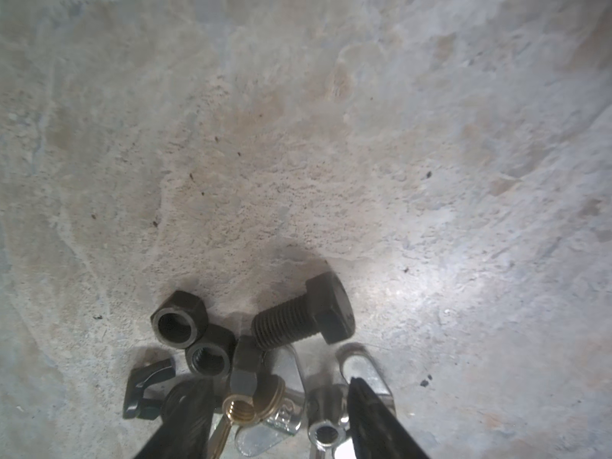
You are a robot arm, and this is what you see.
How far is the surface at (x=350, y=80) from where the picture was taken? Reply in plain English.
Looking through the camera, the surface at (x=350, y=80) is about 0.092 m away.
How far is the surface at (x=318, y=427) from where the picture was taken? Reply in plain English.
Looking through the camera, the surface at (x=318, y=427) is about 0.114 m away.
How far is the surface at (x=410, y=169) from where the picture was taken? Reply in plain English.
Looking through the camera, the surface at (x=410, y=169) is about 0.101 m away.
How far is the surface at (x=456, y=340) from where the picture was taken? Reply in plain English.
Looking through the camera, the surface at (x=456, y=340) is about 0.122 m away.
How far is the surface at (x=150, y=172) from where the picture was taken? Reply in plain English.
Looking through the camera, the surface at (x=150, y=172) is about 0.098 m away.
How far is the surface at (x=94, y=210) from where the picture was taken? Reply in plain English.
Looking through the camera, the surface at (x=94, y=210) is about 0.101 m away.
